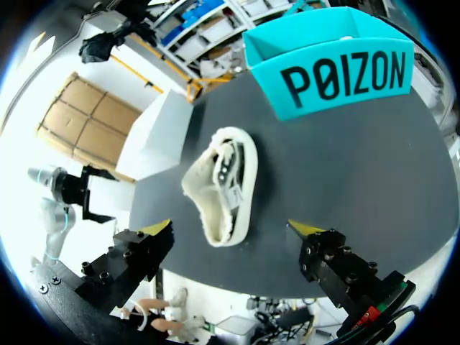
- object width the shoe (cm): 14.2
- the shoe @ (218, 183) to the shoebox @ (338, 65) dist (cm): 30.0
